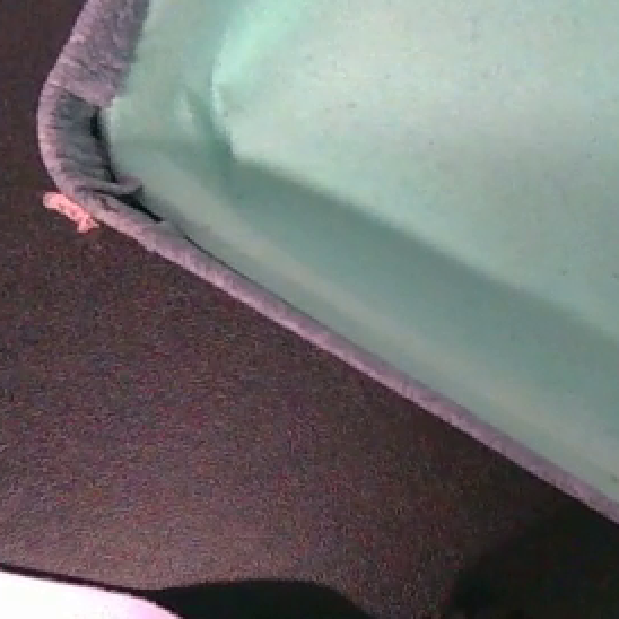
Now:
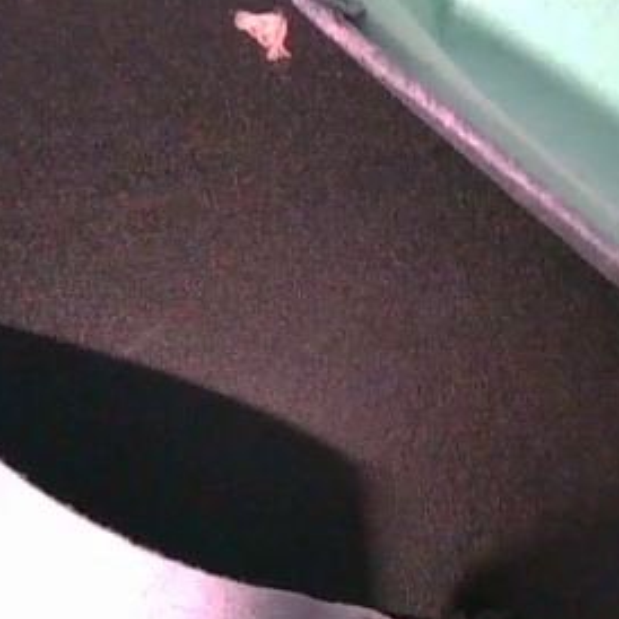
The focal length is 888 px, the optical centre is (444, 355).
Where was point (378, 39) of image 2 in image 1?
[156, 211]
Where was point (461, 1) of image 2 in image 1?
[241, 154]
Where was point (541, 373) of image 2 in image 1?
[377, 487]
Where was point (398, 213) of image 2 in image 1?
[220, 357]
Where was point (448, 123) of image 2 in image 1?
[219, 285]
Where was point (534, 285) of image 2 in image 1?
[356, 405]
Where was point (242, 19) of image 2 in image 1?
[49, 199]
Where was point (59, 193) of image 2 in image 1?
out of view
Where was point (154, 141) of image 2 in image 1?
out of view
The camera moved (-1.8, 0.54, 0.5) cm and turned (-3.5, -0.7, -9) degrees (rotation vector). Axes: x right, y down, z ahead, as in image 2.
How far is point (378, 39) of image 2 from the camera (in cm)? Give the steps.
Same point in image 1: (156, 211)
Lens distortion: small
With the camera's turn undone = (156, 211) rotated by (3.5, 0.7, 9) degrees = (195, 112)
Disparity in x = 195 - 378 = -183 px
Pixels from centre = 195 - 444 = -249 px
Depth = (focal length * move right - pixels from centre * move ahead) / disparity = (888 * (-1.8) - (-249) * 0.5) / (-183) = (-1598.4 - (-124.5)) / (-183) = -1473.9 / (-183) = 8.1 cm
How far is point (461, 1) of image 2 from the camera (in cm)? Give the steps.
Same point in image 1: (241, 154)
Lens distortion: small
With the camera's turn undone = (241, 154) rotated by (3.5, 0.7, 9) degrees = (288, 68)
Disparity in x = 288 - 461 = -173 px
Pixels from centre = 288 - 444 = -156 px
Depth = (focal length * move right - pixels from centre * move ahead) / disparity = (888 * (-1.8) - (-156) * 0.5) / (-173) = (-1598.4 - (-78)) / (-173) = -1520.4 / (-173) = 8.8 cm
